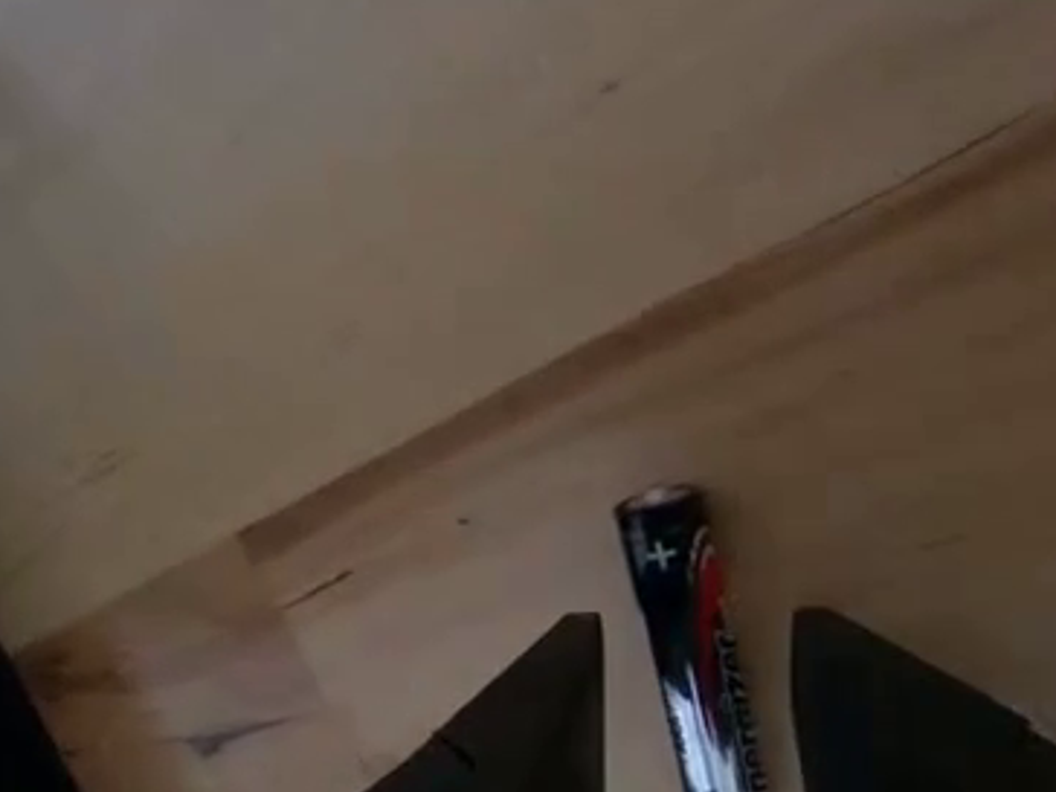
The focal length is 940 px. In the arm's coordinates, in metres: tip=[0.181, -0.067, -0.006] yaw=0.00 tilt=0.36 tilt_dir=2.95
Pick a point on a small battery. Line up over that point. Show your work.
Small battery: at (662, 517)
Spot straight below the gripper: (688, 656)
Error right in the image ≈ -0.003 m
Error up in the image ≈ 0.017 m
Image right, in the arm's axes = (cos(yaw), sin(yaw)) = (cos(0.00), sin(0.00)) = (1.000, 0.000)
Image up, in the arm's axes = (-sin(yaw), cos(yaw)) = (0.000, 1.000)
Move = error right · image right + error up · image up = -0.003 · (1.000, 0.000) + 0.017 · (0.000, 1.000) = (-0.003, 0.017) m
Target = tip + move = (0.181, -0.067) + (-0.003, 0.017) = (0.178, -0.050) m
Distance to move = √((-0.003)² + 0.017²) = 0.017 m
Lined up before the move (within 0.02 m)? 0.017 < 0.02, so yes
